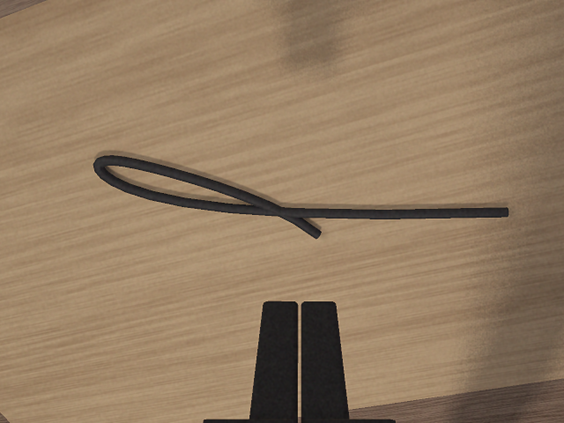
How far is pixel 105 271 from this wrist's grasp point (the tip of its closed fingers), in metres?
0.205

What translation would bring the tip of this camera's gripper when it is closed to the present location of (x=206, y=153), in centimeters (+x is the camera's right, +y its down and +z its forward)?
(-5.2, -7.5, 10.4)

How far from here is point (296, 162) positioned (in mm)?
253

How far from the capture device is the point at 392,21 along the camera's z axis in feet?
0.694

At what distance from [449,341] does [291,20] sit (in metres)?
0.250

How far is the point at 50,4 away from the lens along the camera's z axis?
22.5 cm

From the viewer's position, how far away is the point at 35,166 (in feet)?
0.893

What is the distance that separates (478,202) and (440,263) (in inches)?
1.94

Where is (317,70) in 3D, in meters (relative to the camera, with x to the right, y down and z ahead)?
(0.020, -0.077, 0.227)

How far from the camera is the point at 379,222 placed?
26.7 cm

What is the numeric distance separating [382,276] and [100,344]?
0.232 m

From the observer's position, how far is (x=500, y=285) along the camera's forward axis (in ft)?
0.923

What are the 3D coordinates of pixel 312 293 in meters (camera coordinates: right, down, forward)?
(0.022, 0.059, 0.299)

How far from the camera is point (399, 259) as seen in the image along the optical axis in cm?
27.9

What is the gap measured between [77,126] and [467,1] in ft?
0.747

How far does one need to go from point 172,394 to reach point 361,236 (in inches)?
8.86

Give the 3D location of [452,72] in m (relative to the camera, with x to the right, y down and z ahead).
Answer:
(0.092, -0.075, 0.220)

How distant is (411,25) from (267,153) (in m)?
0.105

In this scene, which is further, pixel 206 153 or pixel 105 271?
pixel 105 271

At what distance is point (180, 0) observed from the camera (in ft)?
0.713

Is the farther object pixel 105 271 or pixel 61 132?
pixel 105 271

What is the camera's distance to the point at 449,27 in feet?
0.689
